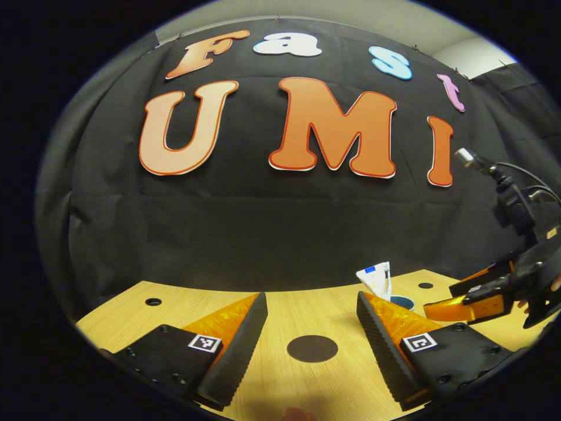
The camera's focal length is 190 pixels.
pixel (380, 189) distance from viewpoint - 501 mm.
range pixel (323, 349) to pixel (318, 75) - 829 mm.
pixel (323, 349) camera distance - 296 mm.
nearer the camera, pixel (462, 266) or pixel (447, 166) - Pixel (447, 166).
3D distance between pixel (380, 189) and pixel (436, 115) - 464 mm.
